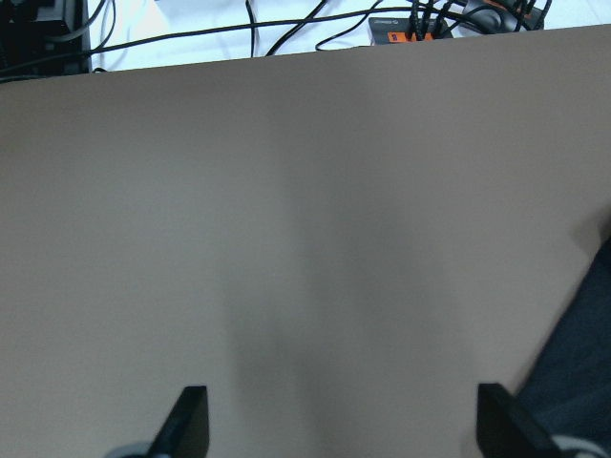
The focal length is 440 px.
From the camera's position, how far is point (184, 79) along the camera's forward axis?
0.384 meters

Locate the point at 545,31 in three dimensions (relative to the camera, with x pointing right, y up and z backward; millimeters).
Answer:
(264, 220, -487)

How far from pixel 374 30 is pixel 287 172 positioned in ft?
0.763

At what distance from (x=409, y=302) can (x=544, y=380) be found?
0.351ft

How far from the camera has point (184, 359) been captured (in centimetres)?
28.8

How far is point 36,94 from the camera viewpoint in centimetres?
37.0

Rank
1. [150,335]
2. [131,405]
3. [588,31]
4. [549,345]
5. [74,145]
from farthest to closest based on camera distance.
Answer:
1. [588,31]
2. [74,145]
3. [549,345]
4. [150,335]
5. [131,405]

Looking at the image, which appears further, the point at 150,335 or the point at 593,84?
the point at 593,84

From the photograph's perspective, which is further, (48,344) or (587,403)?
(587,403)

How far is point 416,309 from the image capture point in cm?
32.5

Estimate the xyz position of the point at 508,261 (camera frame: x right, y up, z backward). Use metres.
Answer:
(0.161, -0.024, -0.353)

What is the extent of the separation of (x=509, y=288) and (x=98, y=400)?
0.976ft

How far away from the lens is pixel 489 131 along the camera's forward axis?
1.355 ft

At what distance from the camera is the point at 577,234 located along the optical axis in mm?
375

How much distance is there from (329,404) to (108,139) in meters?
0.263

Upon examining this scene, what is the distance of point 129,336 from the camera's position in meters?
0.290

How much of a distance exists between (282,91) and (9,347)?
0.926 ft

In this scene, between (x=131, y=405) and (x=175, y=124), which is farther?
(x=175, y=124)

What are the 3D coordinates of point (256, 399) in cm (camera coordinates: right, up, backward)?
(-3.1, -10.7, -28.1)

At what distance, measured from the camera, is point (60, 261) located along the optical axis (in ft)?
1.011

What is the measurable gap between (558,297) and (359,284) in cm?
15.7

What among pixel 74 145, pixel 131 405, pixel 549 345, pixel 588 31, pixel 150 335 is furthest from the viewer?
pixel 588 31

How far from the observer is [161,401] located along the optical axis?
0.897ft
